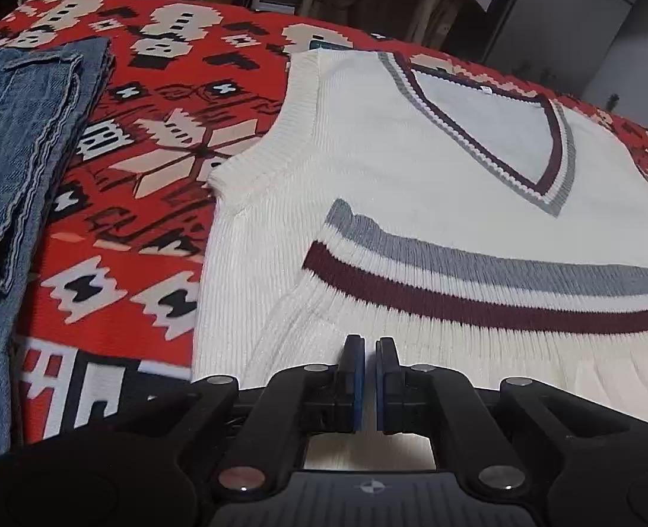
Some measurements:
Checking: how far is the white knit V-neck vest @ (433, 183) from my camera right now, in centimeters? Approx. 25.9 cm.
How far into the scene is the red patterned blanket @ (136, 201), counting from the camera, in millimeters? Approx. 210 mm.
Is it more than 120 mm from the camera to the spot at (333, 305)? Yes.
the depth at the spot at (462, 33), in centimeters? Approx. 153.9 cm.
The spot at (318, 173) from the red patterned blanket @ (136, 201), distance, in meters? Approx. 0.098 m.
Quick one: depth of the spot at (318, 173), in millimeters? Approx. 237 mm.
